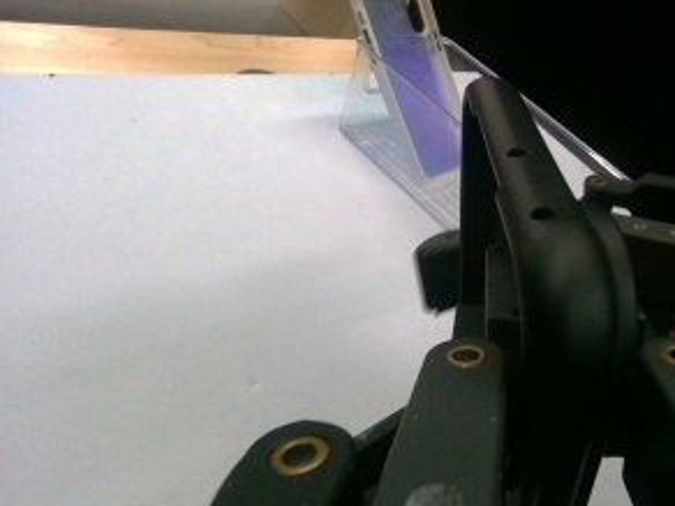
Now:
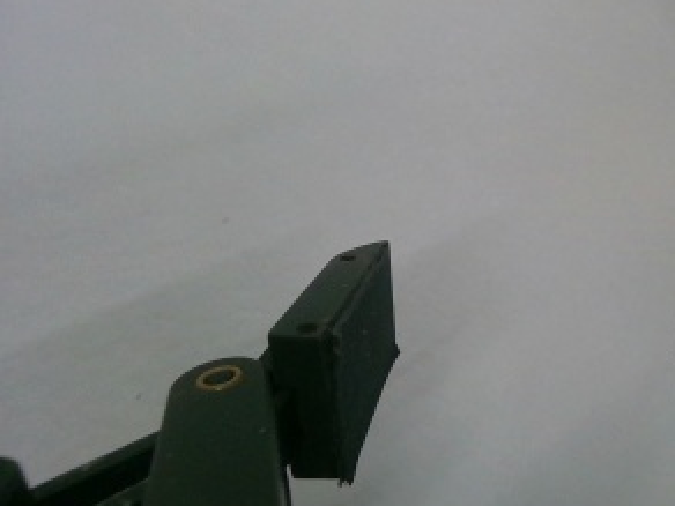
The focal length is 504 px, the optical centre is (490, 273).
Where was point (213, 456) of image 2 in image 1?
on the gripper
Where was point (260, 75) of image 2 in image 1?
out of view
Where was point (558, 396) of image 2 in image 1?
out of view
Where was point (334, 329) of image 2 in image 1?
on the gripper
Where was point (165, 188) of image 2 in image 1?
out of view
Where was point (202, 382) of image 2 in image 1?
on the gripper
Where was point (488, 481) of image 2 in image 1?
out of view
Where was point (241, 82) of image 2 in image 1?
out of view
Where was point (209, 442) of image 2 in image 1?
on the gripper
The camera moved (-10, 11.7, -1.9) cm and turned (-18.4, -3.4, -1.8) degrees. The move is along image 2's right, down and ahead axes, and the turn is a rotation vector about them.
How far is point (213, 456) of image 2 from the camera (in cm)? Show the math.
Match in image 1: it moves with the camera, so can't triangulate
Depth by eye ≈ 5.6 cm
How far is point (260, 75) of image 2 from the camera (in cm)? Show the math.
Match in image 1: out of view, so can't triangulate
Depth by eye ≈ 17.6 cm
